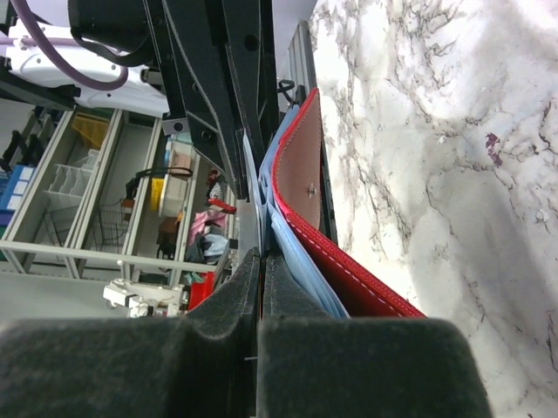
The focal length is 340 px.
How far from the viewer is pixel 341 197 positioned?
1.348 feet

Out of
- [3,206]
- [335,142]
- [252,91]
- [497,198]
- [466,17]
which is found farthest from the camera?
[3,206]

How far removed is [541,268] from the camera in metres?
0.175

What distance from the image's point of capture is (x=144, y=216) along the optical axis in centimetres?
237.6

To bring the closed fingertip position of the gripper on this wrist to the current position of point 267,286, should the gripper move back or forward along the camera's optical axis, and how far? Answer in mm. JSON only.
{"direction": "back", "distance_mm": 50}

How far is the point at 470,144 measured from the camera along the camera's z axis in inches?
9.20

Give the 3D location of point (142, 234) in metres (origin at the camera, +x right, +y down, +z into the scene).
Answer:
(-0.982, 0.164, 2.402)

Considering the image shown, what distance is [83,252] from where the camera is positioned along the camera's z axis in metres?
2.008

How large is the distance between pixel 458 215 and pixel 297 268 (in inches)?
6.72

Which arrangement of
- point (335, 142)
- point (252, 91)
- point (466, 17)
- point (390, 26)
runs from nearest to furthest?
point (252, 91) → point (466, 17) → point (390, 26) → point (335, 142)

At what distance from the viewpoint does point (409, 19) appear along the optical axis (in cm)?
32.9

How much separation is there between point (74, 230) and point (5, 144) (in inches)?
41.08

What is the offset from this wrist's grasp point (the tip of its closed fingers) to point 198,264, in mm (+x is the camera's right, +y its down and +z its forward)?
(-537, 325, 2075)

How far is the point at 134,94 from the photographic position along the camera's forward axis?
468 millimetres

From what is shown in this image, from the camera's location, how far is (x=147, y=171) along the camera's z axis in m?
2.456

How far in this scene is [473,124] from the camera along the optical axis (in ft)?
0.764

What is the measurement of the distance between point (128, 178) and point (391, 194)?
255.8cm

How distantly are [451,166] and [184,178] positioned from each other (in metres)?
2.457

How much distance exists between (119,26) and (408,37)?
10.02 inches

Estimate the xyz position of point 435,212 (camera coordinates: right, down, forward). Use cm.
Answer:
(11.6, 0.0, 25.6)

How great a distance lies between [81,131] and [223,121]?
9.394 feet

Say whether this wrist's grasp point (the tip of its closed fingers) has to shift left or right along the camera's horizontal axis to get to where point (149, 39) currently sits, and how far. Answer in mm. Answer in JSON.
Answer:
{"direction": "left", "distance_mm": 92}

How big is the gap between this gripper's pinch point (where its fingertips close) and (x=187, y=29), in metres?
0.123

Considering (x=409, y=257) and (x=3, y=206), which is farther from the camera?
(x=3, y=206)

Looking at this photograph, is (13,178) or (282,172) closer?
(282,172)

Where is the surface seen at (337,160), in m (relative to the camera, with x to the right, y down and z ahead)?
(0.072, -0.065, 0.438)

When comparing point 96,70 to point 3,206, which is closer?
point 96,70
